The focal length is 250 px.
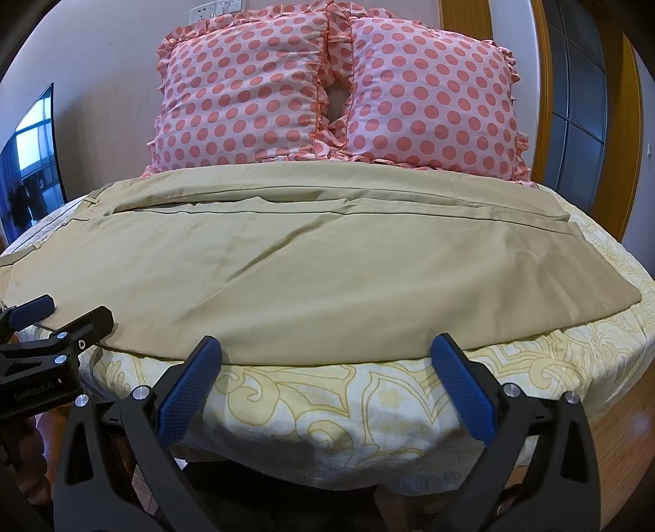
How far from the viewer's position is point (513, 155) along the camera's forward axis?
387 millimetres

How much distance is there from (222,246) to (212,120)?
0.407 metres

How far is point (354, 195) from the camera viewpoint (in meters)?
0.272

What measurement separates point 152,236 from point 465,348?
28.0 centimetres

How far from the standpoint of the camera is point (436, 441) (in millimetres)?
78

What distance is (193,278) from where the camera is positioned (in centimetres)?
15.8

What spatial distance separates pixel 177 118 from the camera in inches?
16.81

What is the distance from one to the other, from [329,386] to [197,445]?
0.229 ft

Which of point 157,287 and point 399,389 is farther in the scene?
point 157,287

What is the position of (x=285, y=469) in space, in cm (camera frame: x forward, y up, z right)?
(8.1, -8.6, -1.8)

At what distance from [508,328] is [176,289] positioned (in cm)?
20.7

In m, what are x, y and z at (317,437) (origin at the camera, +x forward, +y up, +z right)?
(0.082, -0.066, -0.004)

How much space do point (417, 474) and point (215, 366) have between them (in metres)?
0.106

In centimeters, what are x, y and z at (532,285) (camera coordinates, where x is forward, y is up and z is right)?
(13.7, -1.3, 14.7)

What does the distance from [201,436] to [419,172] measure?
365 mm

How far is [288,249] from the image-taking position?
0.187 m

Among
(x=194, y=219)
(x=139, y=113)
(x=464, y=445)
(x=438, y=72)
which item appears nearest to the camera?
(x=464, y=445)

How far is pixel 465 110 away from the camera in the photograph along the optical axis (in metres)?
0.356

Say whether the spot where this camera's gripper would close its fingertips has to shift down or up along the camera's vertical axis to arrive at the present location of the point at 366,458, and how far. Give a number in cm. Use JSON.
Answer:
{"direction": "down", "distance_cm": 3.9}

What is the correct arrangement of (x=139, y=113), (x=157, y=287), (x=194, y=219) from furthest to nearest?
(x=139, y=113) > (x=194, y=219) > (x=157, y=287)

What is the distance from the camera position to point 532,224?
23.2 cm

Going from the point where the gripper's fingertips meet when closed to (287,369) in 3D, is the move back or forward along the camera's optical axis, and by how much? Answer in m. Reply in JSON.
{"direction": "back", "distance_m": 0.023}

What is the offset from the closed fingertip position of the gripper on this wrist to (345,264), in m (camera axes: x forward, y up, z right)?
(0.049, 0.038, 0.012)

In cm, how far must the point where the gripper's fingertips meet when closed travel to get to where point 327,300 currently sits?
2.1

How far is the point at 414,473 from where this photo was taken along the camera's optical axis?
0.264ft

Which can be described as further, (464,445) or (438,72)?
(438,72)
